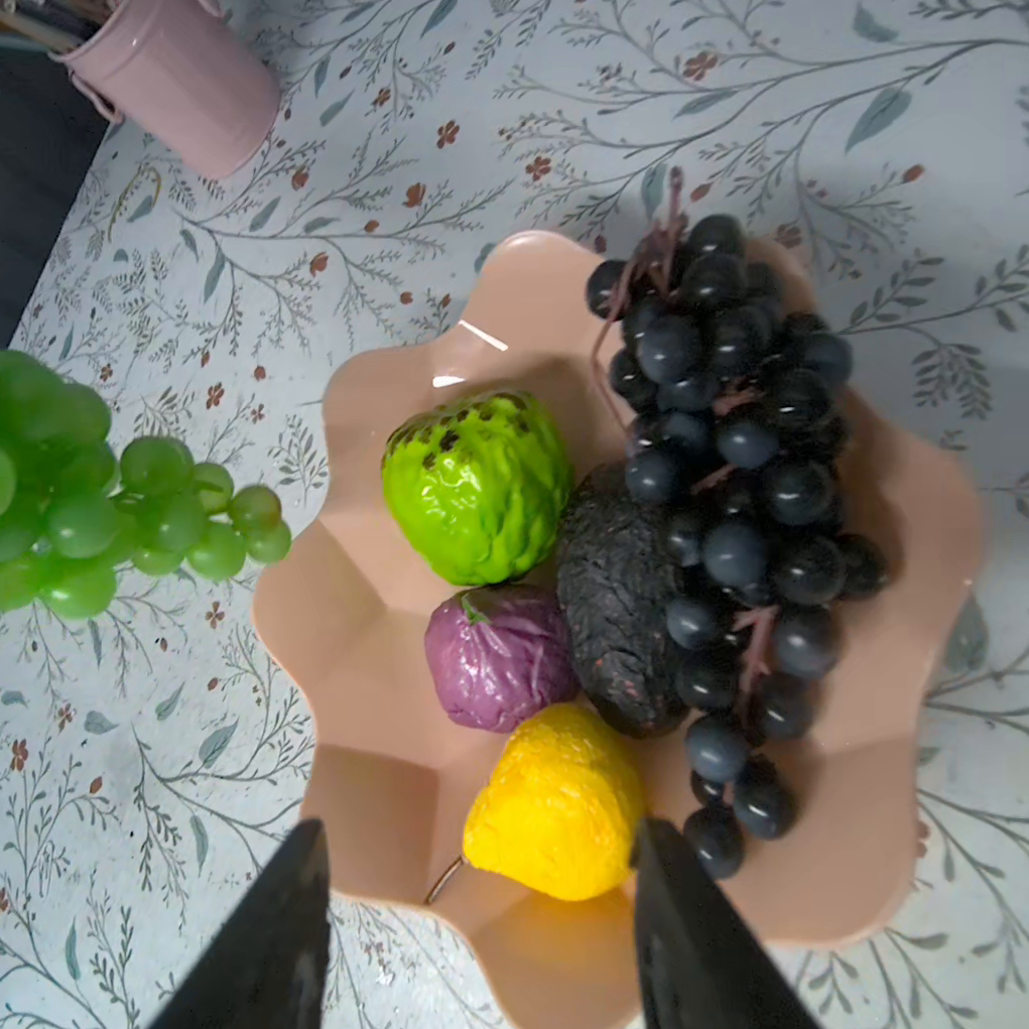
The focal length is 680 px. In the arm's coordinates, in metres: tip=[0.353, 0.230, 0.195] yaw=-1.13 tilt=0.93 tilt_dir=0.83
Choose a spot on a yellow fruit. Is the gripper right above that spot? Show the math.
Yellow fruit: at (557, 804)
Spot straight below the gripper: (691, 808)
Offset right in the picture ≈ -0.034 m
Offset up in the picture ≈ 0.001 m
Picture right, in the arm's axes = (cos(yaw), sin(yaw)) = (cos(-1.13), sin(-1.13)) = (0.427, -0.904)
Picture up, in the arm's axes = (-sin(yaw), cos(yaw)) = (0.904, 0.427)
Move = offset right × picture right + offset up × picture up = -0.034 × (0.427, -0.904) + 0.001 × (0.904, 0.427) = (-0.014, 0.031) m
Target = tip + move = (0.353, 0.230) + (-0.014, 0.031) = (0.339, 0.261) m
Distance to move = √((-0.014)² + 0.031²) = 0.034 m
Lined up (within 0.02 m)? 0.034 ≥ 0.02, so no
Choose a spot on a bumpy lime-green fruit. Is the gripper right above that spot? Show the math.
Bumpy lime-green fruit: at (477, 473)
Spot straight below the gripper: (691, 808)
Offset right in the picture ≈ -0.056 m
Offset up in the picture ≈ 0.099 m
Picture right, in the arm's axes = (cos(yaw), sin(yaw)) = (cos(-1.13), sin(-1.13)) = (0.427, -0.904)
Picture up, in the arm's axes = (-sin(yaw), cos(yaw)) = (0.904, 0.427)
Move = offset right × picture right + offset up × picture up = -0.056 × (0.427, -0.904) + 0.099 × (0.904, 0.427) = (0.066, 0.093) m
Target = tip + move = (0.353, 0.230) + (0.066, 0.093) = (0.419, 0.323) m
Distance to move = √(0.066² + 0.093²) = 0.114 m
Lined up (within 0.02 m)? 0.114 ≥ 0.02, so no
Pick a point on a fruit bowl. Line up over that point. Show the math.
Fruit bowl: at (343, 603)
Spot straight below the gripper: (691, 808)
Offset right in the picture ≈ -0.139 m
Offset up in the picture ≈ 0.070 m
Picture right, in the arm's axes = (cos(yaw), sin(yaw)) = (cos(-1.13), sin(-1.13)) = (0.427, -0.904)
Picture up, in the arm's axes = (-sin(yaw), cos(yaw)) = (0.904, 0.427)
Move = offset right × picture right + offset up × picture up = -0.139 × (0.427, -0.904) + 0.070 × (0.904, 0.427) = (0.004, 0.156) m
Target = tip + move = (0.353, 0.230) + (0.004, 0.156) = (0.357, 0.386) m
Distance to move = √(0.004² + 0.156²) = 0.156 m
Lined up before the move (within 0.02 m)? 0.156 ≥ 0.02, so no
